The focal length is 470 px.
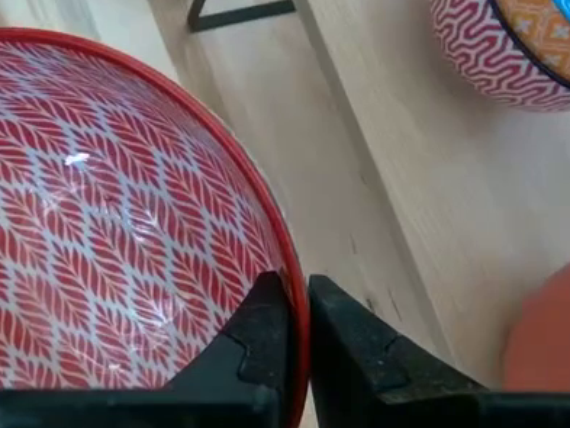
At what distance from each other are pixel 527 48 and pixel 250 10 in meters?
0.258

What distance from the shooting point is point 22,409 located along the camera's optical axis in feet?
0.110

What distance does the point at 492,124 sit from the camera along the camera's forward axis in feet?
0.861

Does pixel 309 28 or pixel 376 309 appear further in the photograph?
pixel 376 309

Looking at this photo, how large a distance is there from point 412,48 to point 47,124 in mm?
197

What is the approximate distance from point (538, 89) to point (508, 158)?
5.2 centimetres

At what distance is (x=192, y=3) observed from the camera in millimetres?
379

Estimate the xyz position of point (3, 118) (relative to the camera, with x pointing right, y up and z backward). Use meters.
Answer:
(-0.069, 0.023, -0.110)

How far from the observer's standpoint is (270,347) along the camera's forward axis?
71 millimetres

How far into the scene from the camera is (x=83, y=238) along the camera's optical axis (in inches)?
4.87

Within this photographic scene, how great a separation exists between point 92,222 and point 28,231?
1.8cm

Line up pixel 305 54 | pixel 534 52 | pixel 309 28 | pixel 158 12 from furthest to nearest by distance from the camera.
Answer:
pixel 305 54, pixel 158 12, pixel 309 28, pixel 534 52

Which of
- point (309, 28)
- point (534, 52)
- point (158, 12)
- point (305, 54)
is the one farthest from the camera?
point (305, 54)

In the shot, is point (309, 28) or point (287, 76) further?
point (287, 76)

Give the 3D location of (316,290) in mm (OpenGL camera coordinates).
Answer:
(6, -16, -96)

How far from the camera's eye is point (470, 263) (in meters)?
0.240

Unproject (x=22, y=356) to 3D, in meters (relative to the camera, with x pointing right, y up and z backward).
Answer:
(-0.071, -0.038, -0.121)

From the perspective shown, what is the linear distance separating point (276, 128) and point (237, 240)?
0.936 feet

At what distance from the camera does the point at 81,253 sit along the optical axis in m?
0.124

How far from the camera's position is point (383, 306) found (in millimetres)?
395

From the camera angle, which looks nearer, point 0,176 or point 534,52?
point 0,176

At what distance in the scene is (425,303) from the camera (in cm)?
23.2

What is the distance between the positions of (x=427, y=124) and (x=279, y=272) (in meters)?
0.172
